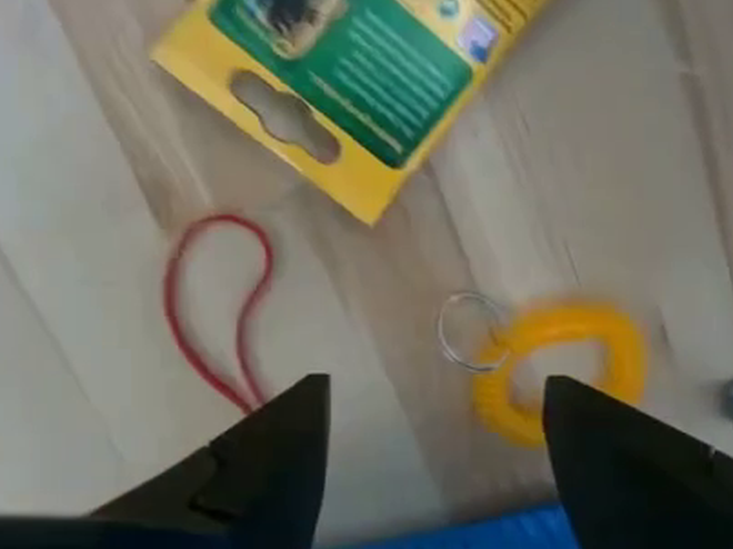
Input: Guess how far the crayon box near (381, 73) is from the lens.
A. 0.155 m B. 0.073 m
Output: A. 0.155 m
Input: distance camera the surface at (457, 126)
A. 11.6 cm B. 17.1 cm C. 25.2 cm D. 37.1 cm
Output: B. 17.1 cm
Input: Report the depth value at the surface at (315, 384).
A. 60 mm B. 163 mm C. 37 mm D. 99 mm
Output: D. 99 mm
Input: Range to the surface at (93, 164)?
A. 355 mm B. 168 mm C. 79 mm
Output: B. 168 mm
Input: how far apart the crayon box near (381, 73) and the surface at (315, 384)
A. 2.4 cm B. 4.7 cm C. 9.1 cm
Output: C. 9.1 cm
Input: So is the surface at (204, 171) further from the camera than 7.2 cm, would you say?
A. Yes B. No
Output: A. Yes
